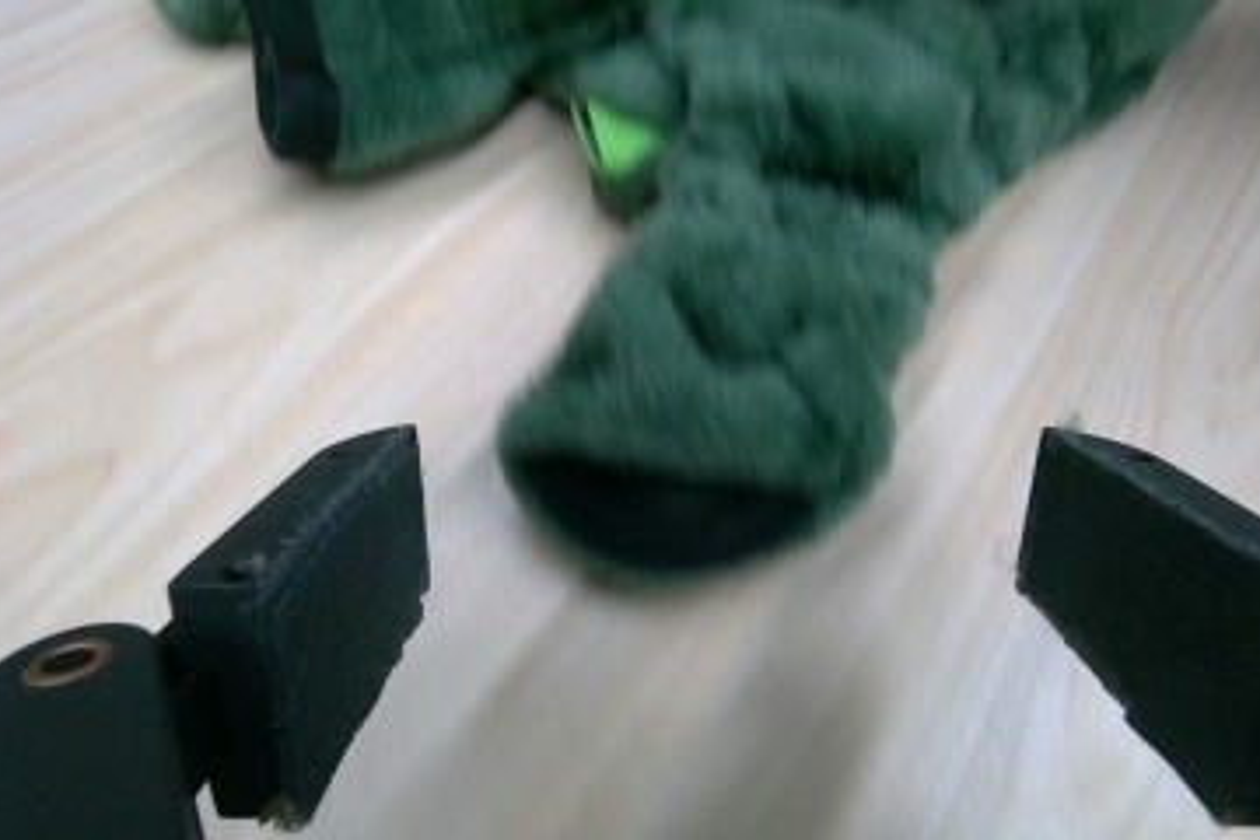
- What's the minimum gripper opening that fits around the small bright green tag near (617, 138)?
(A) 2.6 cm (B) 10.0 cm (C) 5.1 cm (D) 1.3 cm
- (D) 1.3 cm
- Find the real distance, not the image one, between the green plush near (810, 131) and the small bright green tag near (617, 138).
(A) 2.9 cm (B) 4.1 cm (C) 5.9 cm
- (B) 4.1 cm
